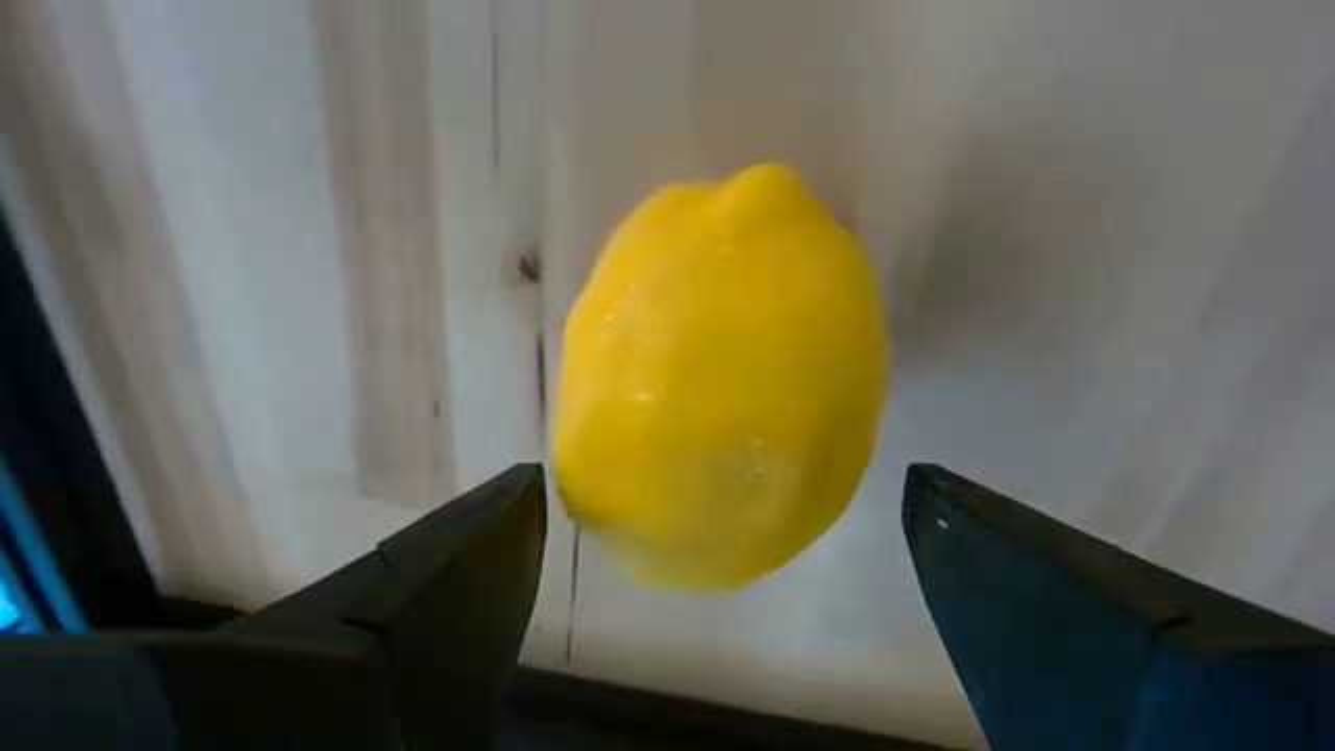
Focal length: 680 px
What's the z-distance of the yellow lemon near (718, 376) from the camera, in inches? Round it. About 3 in
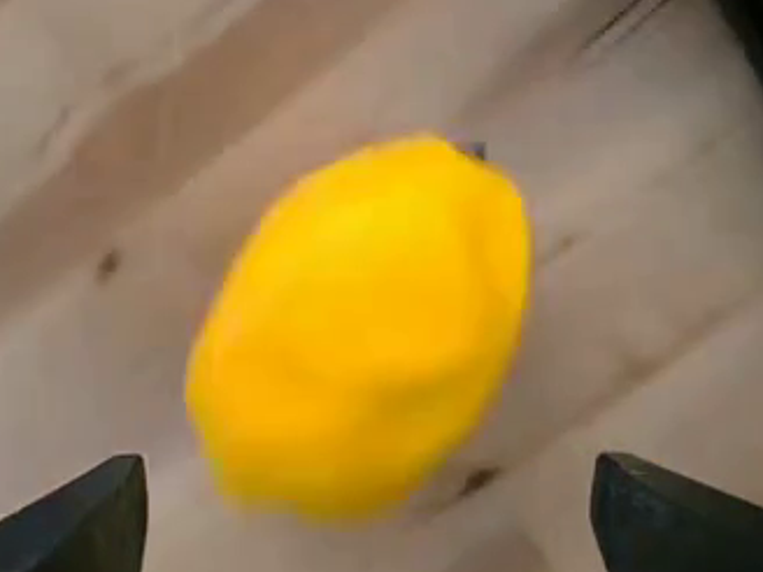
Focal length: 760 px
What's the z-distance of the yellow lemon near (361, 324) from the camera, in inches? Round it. About 4 in
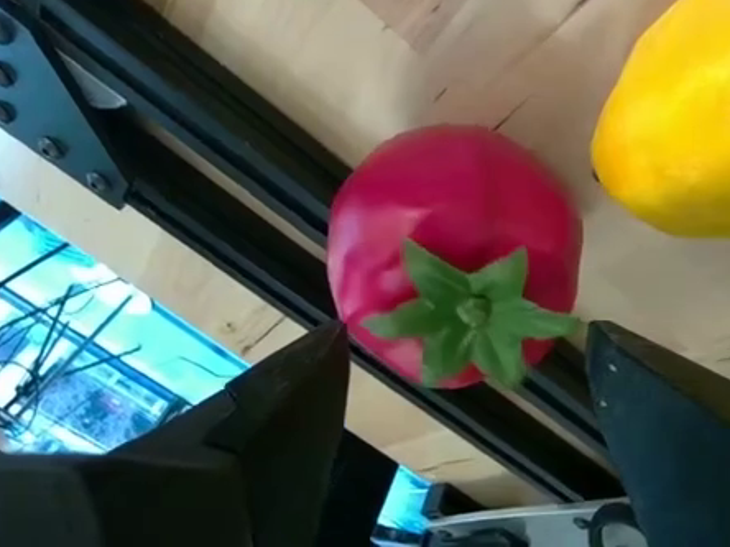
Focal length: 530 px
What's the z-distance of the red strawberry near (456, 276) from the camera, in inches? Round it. About 4 in
